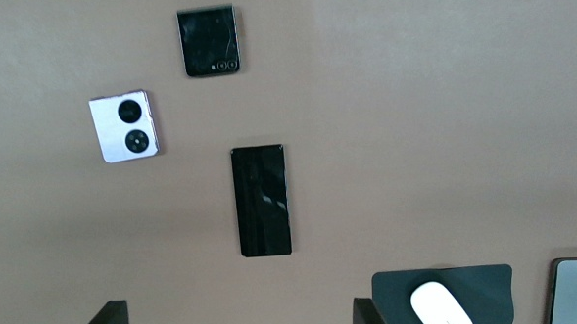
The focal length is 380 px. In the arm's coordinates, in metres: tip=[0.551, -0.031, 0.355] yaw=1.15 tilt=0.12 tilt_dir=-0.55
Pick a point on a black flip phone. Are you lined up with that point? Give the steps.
Black flip phone: at (260, 182)
Spot straight below the gripper: (262, 153)
Gap right in the image ≈ -0.005 m
Gap up in the image ≈ -0.041 m
Image right, in the arm's axes = (cos(yaw), sin(yaw)) = (cos(1.15), sin(1.15)) = (0.408, 0.913)
Image up, in the arm's axes = (-sin(yaw), cos(yaw)) = (-0.913, 0.408)
Move = gap right × image right + gap up × image up = -0.005 × (0.408, 0.913) + (-0.041) × (-0.913, 0.408) = (0.035, -0.021) m
New position = tip + move = (0.551, -0.031) + (0.035, -0.021) = (0.586, -0.052) m
Distance to move = √(0.035² + (-0.021)²) = 0.041 m
Lined up (within 0.02 m)? 0.041 ≥ 0.02, so no
